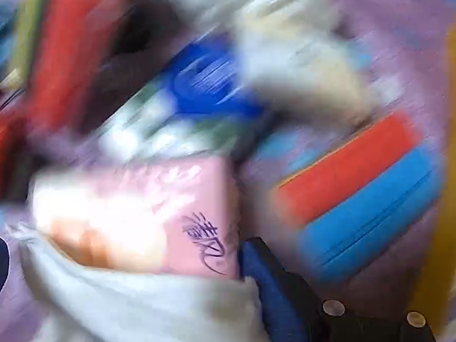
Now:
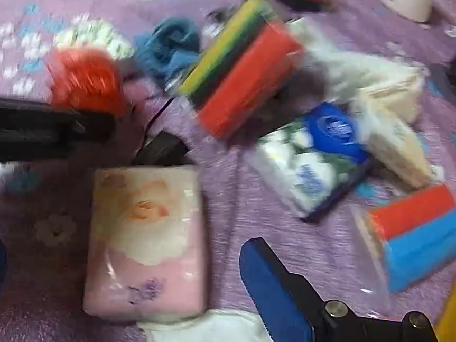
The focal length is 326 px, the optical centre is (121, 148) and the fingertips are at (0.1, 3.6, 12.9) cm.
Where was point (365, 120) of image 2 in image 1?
[245, 56]
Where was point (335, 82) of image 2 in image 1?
[202, 10]
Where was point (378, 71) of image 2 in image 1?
out of view
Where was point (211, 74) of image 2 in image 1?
[27, 61]
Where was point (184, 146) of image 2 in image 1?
[29, 148]
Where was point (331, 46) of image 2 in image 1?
out of view
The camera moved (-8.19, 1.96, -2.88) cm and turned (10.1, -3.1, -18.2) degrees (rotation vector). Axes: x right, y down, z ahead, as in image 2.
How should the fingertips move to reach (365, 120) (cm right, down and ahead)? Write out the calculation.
In image 1: (245, 56)
Lens distortion: too large to triangulate
Depth by eye: about 15.5 cm
Right of the camera: about 14.7 cm
Down from the camera: about -1.7 cm
From the fingertips = (right, down, depth) - fingertips = (14.7, -1.7, 15.5) - (0.1, 3.6, 12.9) = (14.6, -5.3, 2.6) cm
If I closed now, would that point be between the fingertips? no
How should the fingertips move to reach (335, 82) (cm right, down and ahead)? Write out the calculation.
In image 1: (202, 10)
Lens distortion: too large to triangulate
Depth by eye: about 18.4 cm
Right of the camera: about 14.6 cm
Down from the camera: about -4.5 cm
From the fingertips = (right, down, depth) - fingertips = (14.6, -4.5, 18.4) - (0.1, 3.6, 12.9) = (14.5, -8.1, 5.5) cm
If I closed now, would that point be between the fingertips? no
